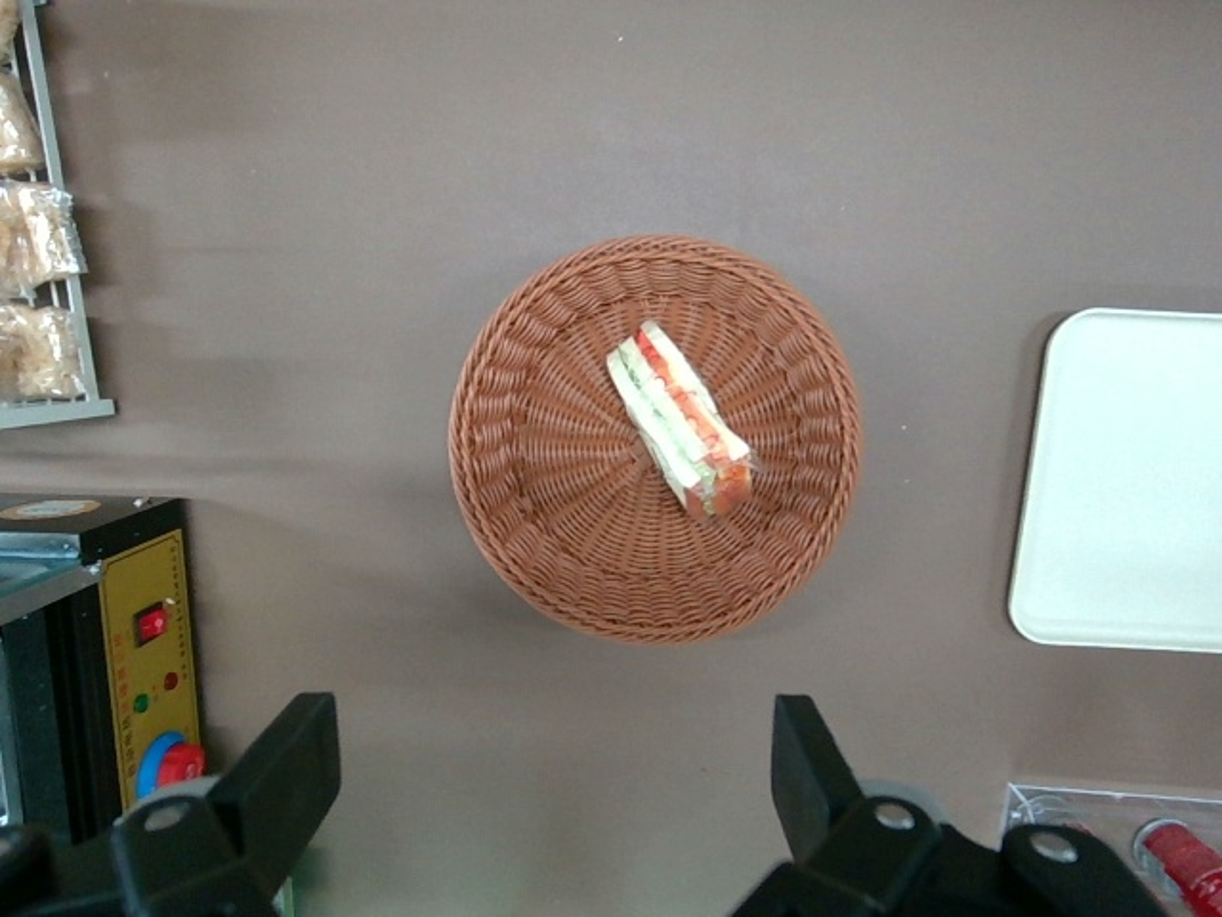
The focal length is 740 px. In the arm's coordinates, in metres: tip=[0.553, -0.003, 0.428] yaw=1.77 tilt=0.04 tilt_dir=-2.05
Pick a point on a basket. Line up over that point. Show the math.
Basket: pixel (533, 497)
Spot straight below the gripper: (615, 460)
Gap right in the image: about -0.064 m
Gap up in the image: about -0.028 m
Image right, in the arm's axes = (cos(yaw), sin(yaw)) = (cos(1.77), sin(1.77)) = (-0.198, 0.980)
Image up, in the arm's axes = (-sin(yaw), cos(yaw)) = (-0.980, -0.198)
Move = gap right * image right + gap up * image up = -0.064 * (-0.198, 0.980) + (-0.028) * (-0.980, -0.198) = (0.040, -0.057) m
Goal = tip + move = (0.553, -0.003) + (0.040, -0.057) = (0.593, -0.060) m
Length of the move = sqrt(0.040^2 + (-0.057)^2) = 0.070 m
Already lined up (within 0.02 m)? 0.070 >= 0.02, so no
